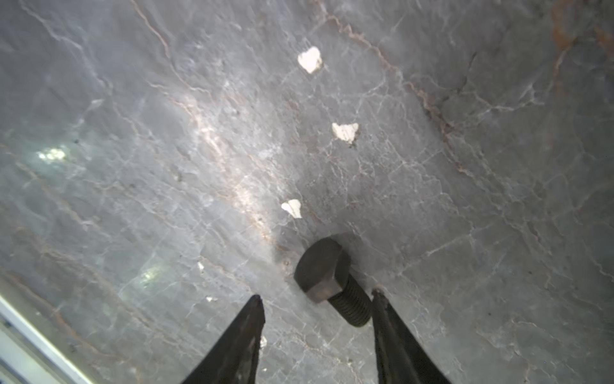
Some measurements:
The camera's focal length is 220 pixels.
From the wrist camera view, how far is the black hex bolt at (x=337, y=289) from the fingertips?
about 1.4 centimetres
